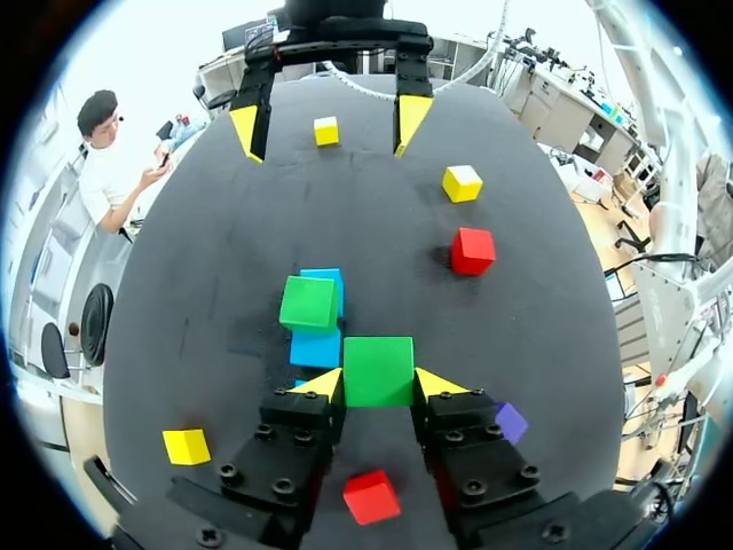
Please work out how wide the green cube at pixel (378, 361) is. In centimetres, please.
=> 3cm
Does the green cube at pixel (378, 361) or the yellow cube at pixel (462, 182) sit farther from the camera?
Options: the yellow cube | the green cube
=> the yellow cube
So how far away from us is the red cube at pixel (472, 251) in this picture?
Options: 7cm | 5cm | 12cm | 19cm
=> 19cm
